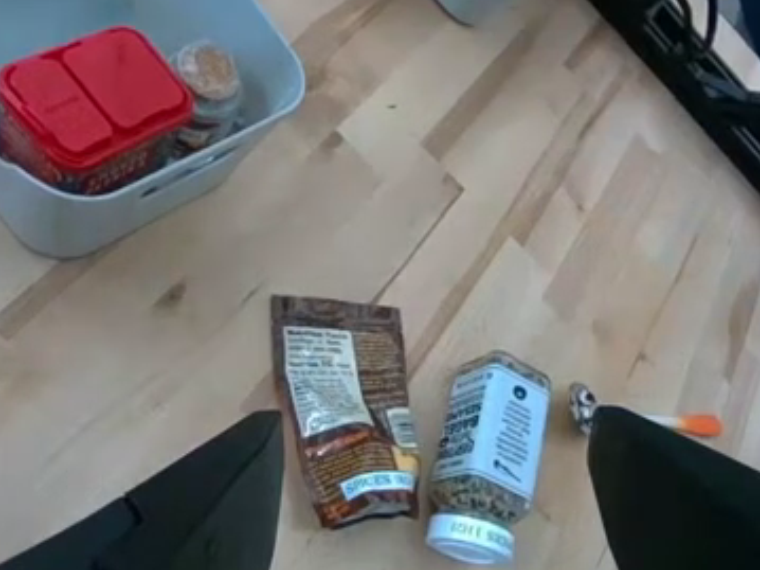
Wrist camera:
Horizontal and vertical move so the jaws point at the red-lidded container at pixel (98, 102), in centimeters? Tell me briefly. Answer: You'd go 11.8 cm to the left and 4.3 cm up.
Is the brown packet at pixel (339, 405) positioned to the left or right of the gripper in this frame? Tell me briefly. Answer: Easy: left.
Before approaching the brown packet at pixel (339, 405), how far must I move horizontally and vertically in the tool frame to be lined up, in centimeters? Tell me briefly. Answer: It's 3.1 cm to the left and 10.9 cm down.
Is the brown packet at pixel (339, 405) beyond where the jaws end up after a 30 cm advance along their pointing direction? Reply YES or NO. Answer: NO
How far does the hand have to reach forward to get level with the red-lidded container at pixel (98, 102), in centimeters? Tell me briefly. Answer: 17.6 cm forward.
